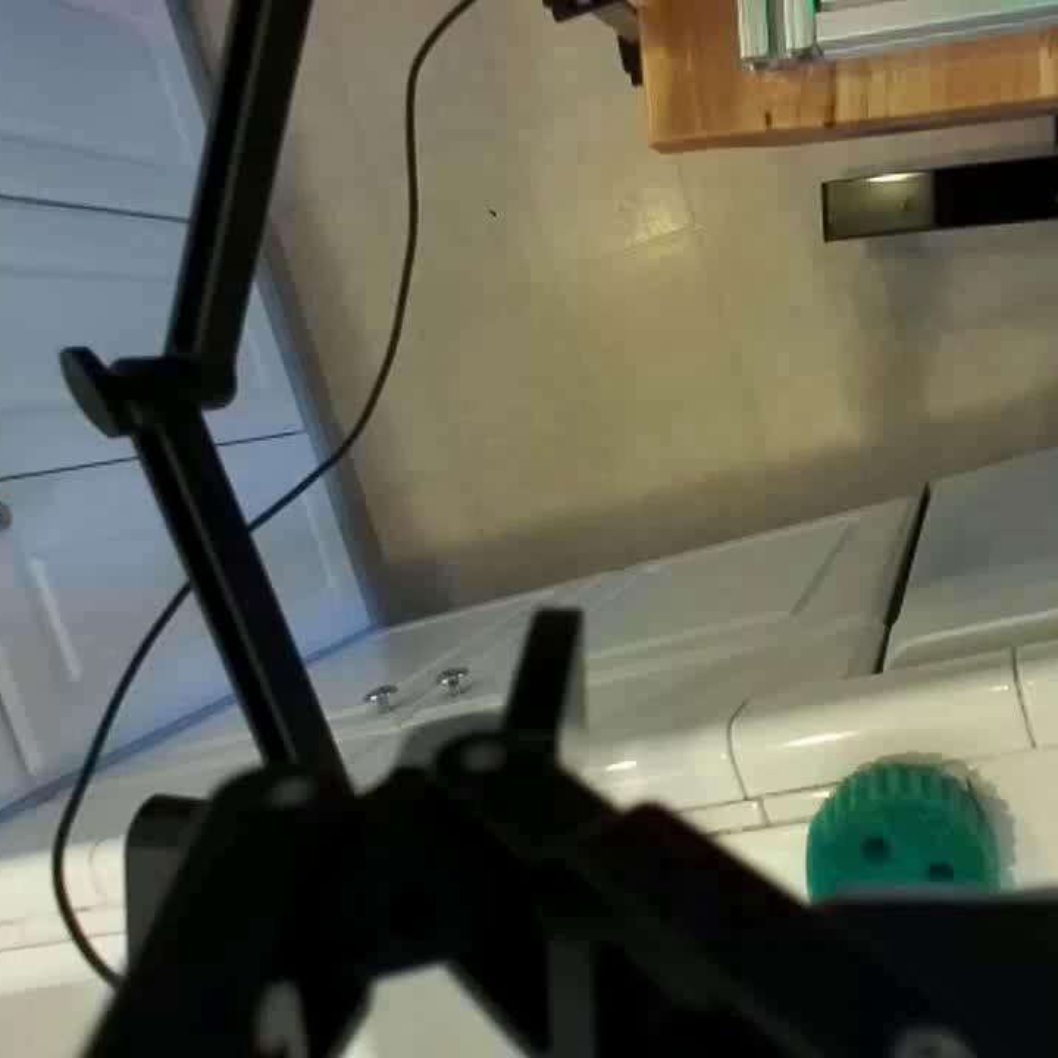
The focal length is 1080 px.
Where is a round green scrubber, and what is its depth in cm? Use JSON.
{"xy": [897, 832], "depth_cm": 54.7}
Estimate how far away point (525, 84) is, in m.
1.576
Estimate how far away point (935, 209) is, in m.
1.328
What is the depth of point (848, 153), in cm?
145.2
